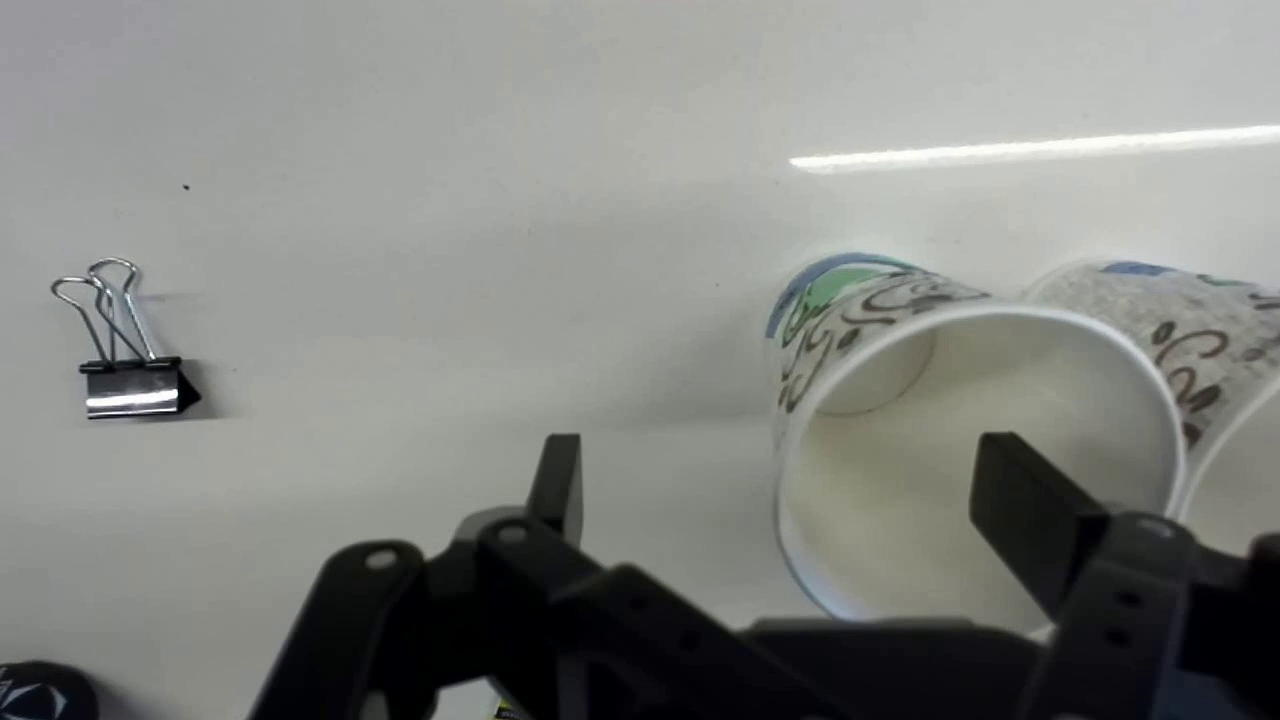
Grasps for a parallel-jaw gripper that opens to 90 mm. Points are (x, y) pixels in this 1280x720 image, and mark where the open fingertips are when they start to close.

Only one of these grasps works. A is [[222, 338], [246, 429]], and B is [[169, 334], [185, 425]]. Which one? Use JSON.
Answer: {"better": "B", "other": "misses"}

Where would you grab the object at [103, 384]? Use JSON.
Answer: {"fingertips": [[36, 361], [250, 384]]}

